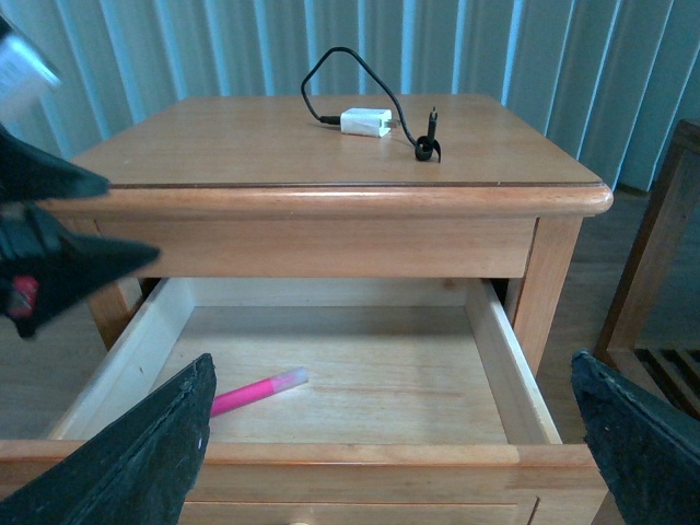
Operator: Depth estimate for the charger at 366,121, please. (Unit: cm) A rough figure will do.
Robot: Roughly 46 cm from the viewpoint.
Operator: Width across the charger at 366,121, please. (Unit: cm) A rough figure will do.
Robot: Roughly 3 cm.
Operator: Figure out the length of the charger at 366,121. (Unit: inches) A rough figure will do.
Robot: Maybe 2 in.
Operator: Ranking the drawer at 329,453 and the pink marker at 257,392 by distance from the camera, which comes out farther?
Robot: I'd go with the pink marker.
